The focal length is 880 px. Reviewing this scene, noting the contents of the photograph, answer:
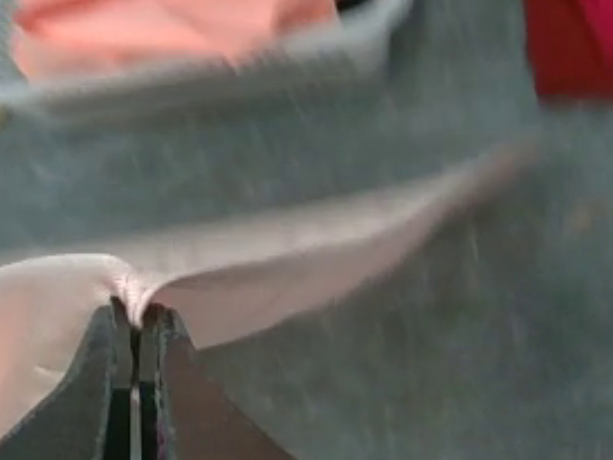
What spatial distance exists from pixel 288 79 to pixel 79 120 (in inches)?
6.89

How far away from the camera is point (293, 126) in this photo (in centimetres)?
64.6

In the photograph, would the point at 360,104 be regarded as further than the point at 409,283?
Yes

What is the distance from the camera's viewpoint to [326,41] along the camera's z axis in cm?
53.9

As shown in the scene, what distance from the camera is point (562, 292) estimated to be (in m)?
0.536

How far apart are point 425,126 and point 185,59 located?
17.2 centimetres

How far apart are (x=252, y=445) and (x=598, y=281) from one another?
18.73 inches

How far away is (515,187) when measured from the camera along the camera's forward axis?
22.62 inches

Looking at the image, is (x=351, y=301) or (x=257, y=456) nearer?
(x=257, y=456)

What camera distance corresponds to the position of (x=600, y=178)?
1.841 feet

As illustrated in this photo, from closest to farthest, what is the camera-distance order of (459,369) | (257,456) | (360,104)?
(257,456)
(459,369)
(360,104)

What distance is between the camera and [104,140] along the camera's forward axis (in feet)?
2.283

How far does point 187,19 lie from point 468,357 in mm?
266

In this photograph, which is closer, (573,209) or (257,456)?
(257,456)

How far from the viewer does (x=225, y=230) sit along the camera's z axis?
0.612 metres

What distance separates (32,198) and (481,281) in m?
0.358

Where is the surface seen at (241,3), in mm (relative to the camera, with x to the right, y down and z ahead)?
(-43, -147, 567)

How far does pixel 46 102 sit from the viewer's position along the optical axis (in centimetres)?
61.6

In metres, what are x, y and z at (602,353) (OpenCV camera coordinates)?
(0.159, 0.067, 0.515)

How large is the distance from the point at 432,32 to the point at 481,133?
96 mm

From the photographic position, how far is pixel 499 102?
60.6cm

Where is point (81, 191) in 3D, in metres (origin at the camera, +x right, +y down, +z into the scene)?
(-0.178, -0.030, 0.678)

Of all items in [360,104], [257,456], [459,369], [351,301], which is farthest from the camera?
[360,104]
